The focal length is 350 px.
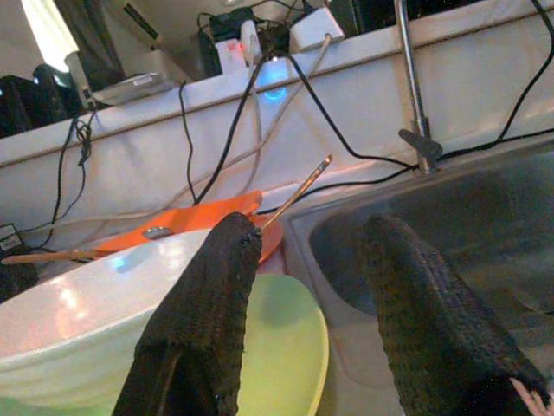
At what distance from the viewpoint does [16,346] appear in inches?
7.36

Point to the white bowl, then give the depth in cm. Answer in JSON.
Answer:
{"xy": [78, 303], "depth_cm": 23.6}

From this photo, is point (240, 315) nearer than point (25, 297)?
Yes

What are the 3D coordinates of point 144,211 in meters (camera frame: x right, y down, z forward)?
(-0.227, 0.002, 0.583)

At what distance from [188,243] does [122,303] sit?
61 mm

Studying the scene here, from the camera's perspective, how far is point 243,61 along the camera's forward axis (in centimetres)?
59.1

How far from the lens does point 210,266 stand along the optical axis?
0.074 meters

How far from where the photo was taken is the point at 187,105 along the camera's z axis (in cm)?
54.5

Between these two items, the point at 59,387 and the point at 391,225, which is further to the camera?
the point at 59,387

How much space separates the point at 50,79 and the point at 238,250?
2.201 feet

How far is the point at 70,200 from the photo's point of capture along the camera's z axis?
1.892 feet

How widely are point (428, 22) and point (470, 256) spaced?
368mm

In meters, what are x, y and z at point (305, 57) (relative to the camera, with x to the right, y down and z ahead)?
(0.038, -0.232, 0.528)

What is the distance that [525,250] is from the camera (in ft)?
1.744

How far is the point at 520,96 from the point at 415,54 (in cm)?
17.8

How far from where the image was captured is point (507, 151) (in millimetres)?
543

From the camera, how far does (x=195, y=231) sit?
276mm

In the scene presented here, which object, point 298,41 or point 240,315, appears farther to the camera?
point 298,41
